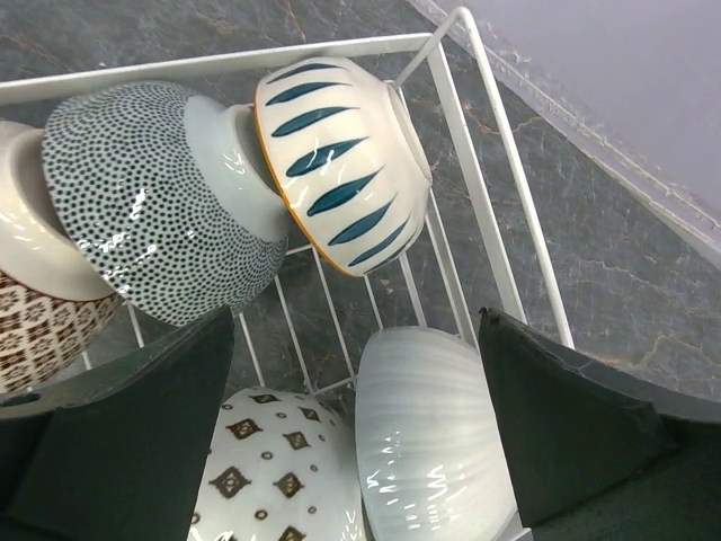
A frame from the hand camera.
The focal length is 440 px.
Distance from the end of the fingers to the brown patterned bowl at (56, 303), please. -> 0.107 m.
